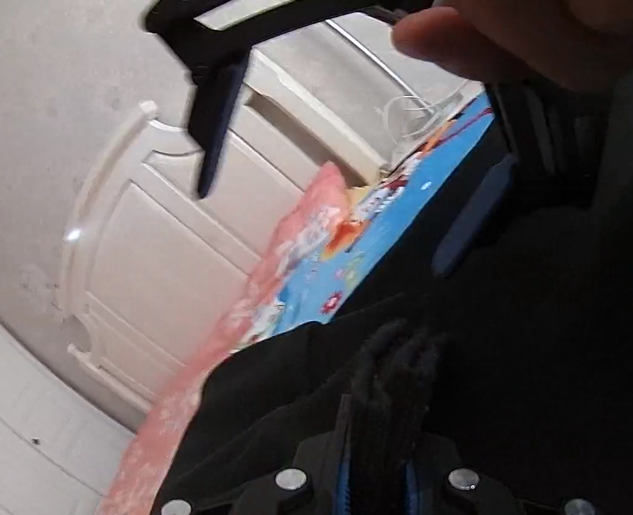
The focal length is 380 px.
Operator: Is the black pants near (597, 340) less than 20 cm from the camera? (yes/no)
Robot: yes
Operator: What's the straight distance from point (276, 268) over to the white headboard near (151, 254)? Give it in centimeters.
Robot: around 63.9 cm
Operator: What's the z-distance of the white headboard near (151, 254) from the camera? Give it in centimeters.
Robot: around 119.8 cm
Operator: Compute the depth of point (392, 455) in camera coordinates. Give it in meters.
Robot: around 0.089 m
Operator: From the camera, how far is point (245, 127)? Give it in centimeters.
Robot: around 96.0 cm
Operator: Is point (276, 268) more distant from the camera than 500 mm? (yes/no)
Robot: yes
